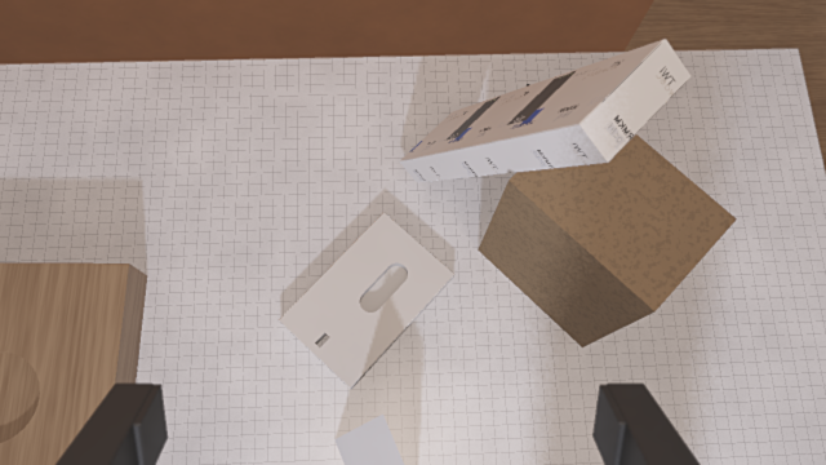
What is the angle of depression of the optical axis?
Roughly 73 deg
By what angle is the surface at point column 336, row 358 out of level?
Roughly 0 deg
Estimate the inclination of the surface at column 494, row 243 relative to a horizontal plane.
Roughly 90 deg
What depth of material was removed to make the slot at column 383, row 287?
Roughly 9 mm
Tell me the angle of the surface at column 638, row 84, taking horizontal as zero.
Roughly 25 deg
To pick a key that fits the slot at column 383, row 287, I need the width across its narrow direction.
Roughly 15 mm
